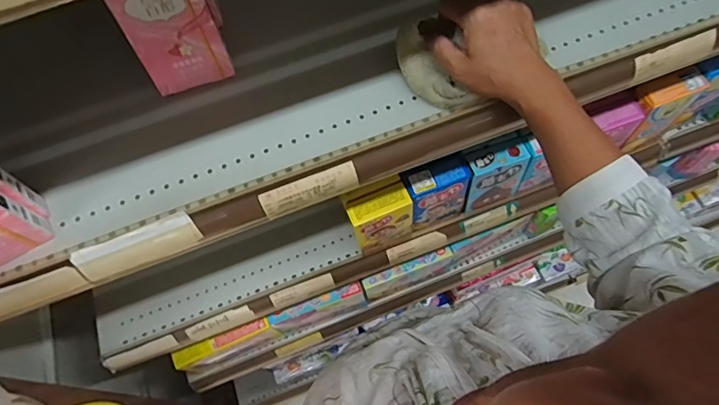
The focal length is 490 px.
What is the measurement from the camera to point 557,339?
1.091ft

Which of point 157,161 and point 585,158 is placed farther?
point 157,161

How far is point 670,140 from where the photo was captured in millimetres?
852

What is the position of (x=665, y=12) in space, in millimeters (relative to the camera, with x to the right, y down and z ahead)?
(354, -219, 556)

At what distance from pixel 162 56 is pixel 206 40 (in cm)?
4.7

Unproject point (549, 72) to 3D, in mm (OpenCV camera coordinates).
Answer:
(183, -125, 466)

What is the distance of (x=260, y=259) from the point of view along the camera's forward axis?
0.788 meters

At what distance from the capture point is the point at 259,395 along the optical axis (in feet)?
4.207

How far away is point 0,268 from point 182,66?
0.857ft

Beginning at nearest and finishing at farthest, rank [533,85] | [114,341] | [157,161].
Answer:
[533,85]
[157,161]
[114,341]

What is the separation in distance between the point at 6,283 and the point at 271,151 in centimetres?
27.6

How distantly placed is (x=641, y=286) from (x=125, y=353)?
0.698m

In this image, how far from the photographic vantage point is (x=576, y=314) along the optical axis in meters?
0.386

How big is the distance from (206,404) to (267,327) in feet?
1.531

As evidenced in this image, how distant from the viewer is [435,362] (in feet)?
1.090

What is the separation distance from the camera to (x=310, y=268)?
0.770m

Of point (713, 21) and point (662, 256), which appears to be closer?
point (662, 256)

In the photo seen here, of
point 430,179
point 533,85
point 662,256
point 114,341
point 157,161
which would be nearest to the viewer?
point 662,256

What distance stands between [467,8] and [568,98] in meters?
0.128

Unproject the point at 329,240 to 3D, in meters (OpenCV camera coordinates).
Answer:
(-0.048, 0.061, 0.787)

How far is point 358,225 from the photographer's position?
646mm

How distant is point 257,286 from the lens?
76.1cm

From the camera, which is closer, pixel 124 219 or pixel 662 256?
pixel 662 256
